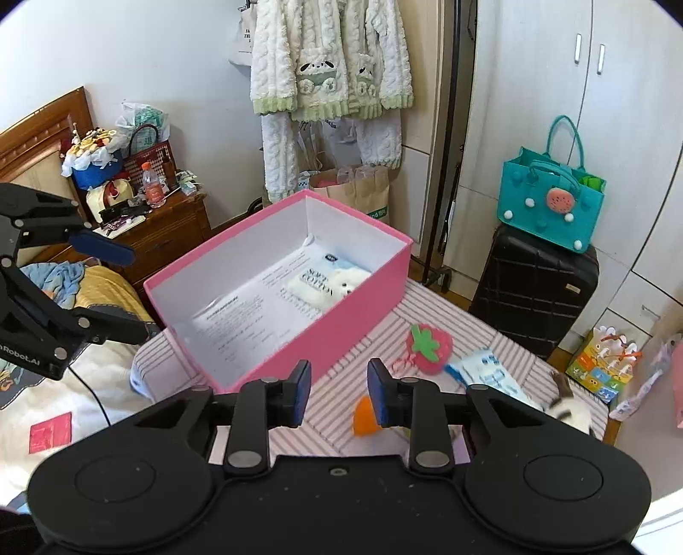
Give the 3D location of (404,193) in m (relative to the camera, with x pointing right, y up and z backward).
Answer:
(0.285, 0.440, -1.302)

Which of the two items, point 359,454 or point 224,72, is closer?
point 359,454

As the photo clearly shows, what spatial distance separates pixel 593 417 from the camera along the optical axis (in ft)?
0.96

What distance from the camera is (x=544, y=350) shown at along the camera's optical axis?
876 mm

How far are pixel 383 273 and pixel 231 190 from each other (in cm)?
134.6

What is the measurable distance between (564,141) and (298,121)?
2.635ft

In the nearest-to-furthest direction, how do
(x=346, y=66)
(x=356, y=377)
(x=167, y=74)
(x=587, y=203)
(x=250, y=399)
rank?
(x=250, y=399) → (x=356, y=377) → (x=587, y=203) → (x=346, y=66) → (x=167, y=74)

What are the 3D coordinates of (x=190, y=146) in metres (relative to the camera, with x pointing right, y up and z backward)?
(-0.650, 0.658, -1.184)

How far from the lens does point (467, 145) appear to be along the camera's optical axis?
0.88m

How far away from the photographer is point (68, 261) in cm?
78.3

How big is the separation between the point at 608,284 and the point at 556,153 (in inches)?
18.63

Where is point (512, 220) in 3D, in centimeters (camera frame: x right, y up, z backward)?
(48.4, 20.7, -77.0)

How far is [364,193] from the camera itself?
3.730 feet

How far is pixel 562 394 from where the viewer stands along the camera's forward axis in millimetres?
316

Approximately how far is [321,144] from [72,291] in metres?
1.26

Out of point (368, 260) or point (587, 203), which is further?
point (587, 203)

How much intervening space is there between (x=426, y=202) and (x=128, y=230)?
1152mm

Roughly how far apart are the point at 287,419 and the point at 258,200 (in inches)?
62.90

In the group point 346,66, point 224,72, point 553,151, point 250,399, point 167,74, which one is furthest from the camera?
point 224,72

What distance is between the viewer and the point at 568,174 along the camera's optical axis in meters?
0.52

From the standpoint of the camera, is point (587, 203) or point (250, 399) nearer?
point (250, 399)

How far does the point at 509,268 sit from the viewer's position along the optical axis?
31.85 inches

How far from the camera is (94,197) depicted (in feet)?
2.77
